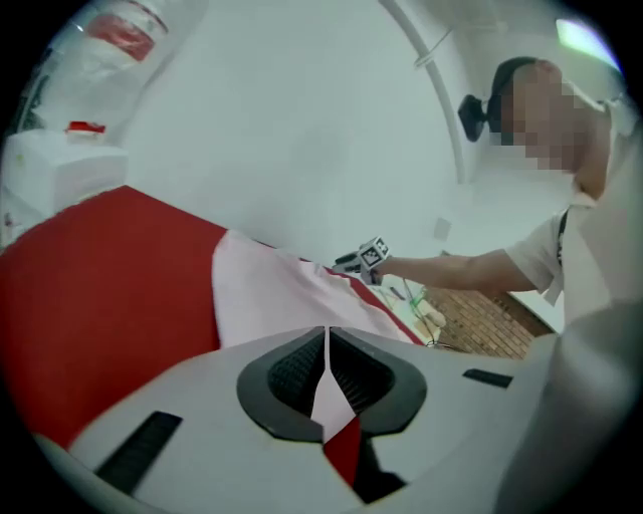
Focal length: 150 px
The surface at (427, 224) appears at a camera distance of 1.206 meters.
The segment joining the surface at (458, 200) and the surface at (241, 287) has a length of 1.873 meters.
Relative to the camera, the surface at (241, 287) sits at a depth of 0.264 meters.
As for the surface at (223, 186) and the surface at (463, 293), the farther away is the surface at (463, 293).
